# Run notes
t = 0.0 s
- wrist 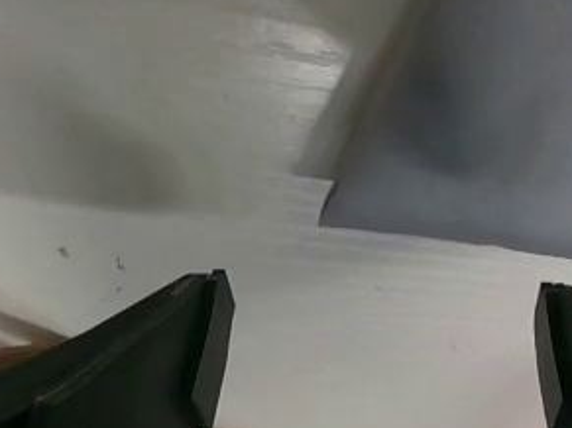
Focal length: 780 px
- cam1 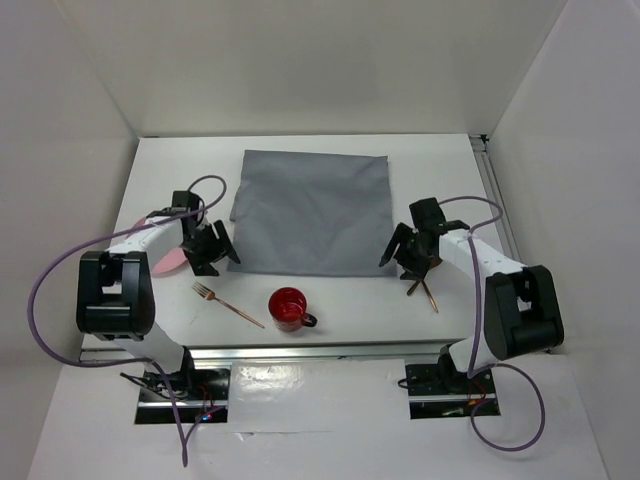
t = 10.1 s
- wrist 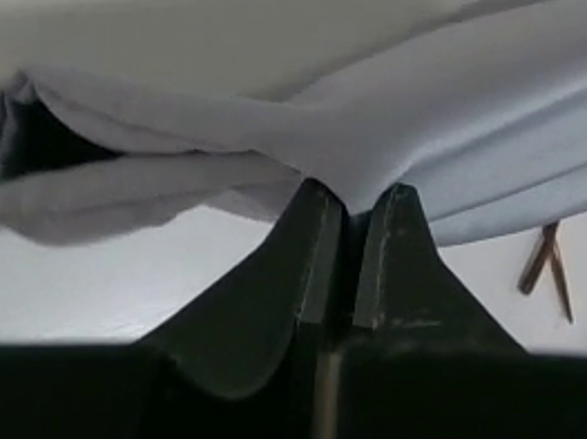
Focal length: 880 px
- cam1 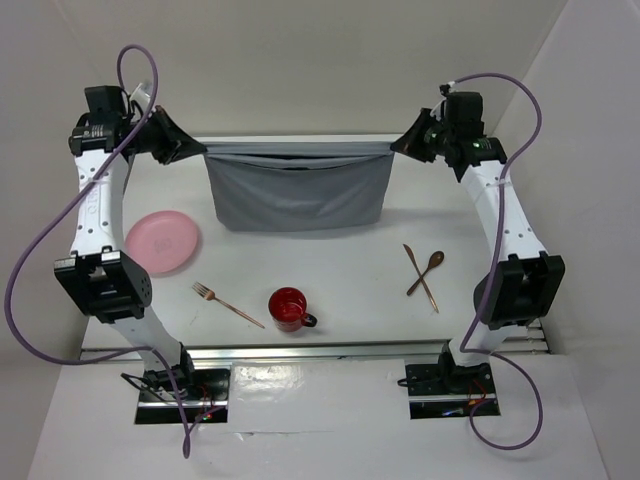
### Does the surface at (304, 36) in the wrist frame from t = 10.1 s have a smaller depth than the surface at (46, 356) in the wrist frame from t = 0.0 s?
no

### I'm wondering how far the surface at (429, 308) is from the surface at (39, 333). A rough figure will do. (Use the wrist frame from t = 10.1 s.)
41 cm

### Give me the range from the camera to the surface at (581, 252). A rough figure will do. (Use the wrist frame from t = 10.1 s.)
80 cm

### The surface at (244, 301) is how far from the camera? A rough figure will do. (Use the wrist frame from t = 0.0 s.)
19 cm

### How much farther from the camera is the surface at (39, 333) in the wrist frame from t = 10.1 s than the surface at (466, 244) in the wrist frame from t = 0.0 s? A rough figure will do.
29 cm

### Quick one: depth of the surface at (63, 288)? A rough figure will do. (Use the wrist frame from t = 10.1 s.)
48 cm

